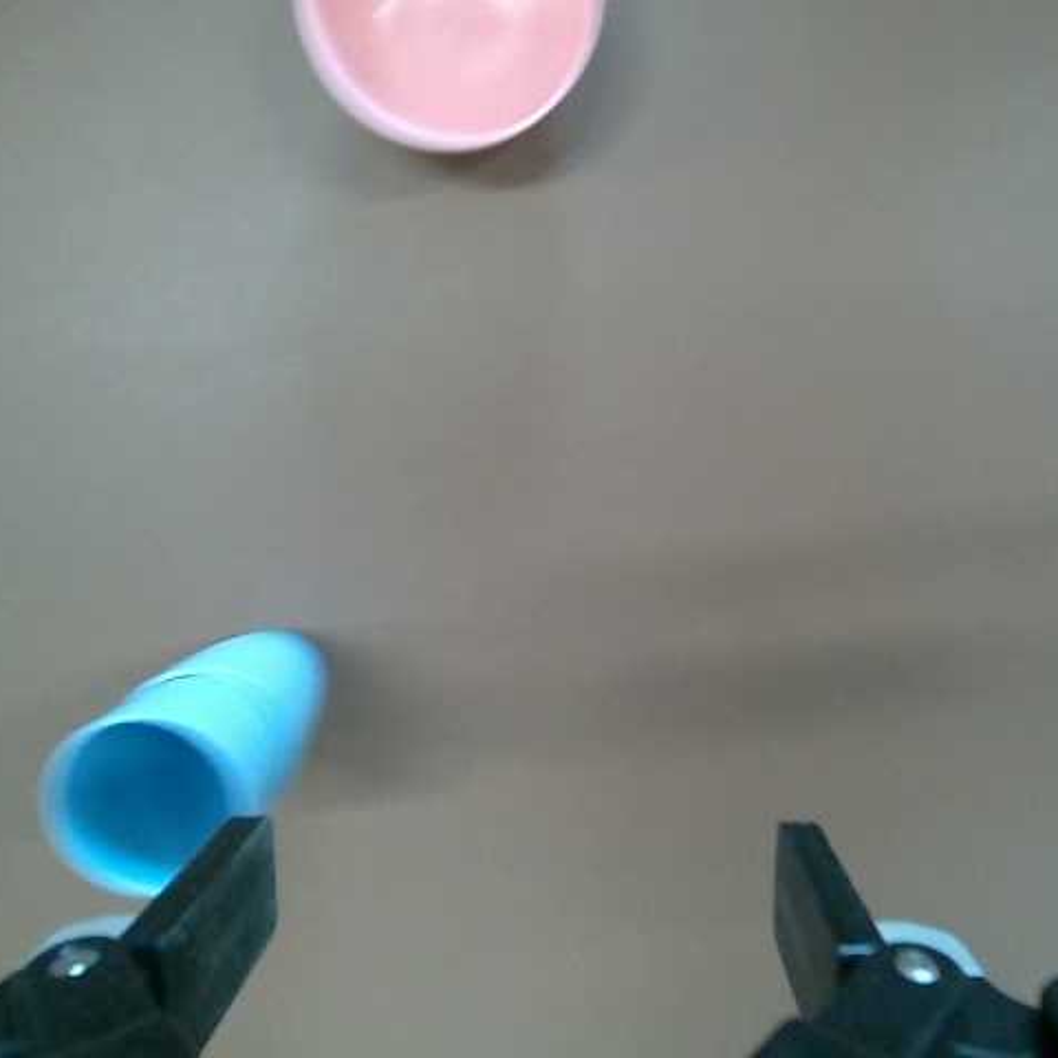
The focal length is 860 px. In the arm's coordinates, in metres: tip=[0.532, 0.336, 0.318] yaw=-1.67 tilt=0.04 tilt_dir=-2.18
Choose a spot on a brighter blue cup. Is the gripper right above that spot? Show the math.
Brighter blue cup: pixel (106, 821)
Going straight down, the gripper lands at: (546, 562)
Gap right in the picture ~ -0.181 m
Gap up in the picture ~ -0.081 m
Picture right, in the arm's axes = (cos(yaw), sin(yaw)) = (cos(-1.67), sin(-1.67)) = (-0.099, -0.995)
Picture up, in the arm's axes = (-sin(yaw), cos(yaw)) = (0.995, -0.099)
Move = gap right * picture right + gap up * picture up = -0.181 * (-0.099, -0.995) + (-0.081) * (0.995, -0.099) = (-0.063, 0.188) m
Goal = tip + move = (0.532, 0.336) + (-0.063, 0.188) = (0.469, 0.524) m
Distance to move = sqrt((-0.063)**2 + 0.188**2) = 0.198 m
Lined up (within 0.02 m)? 0.198 >= 0.02, so no
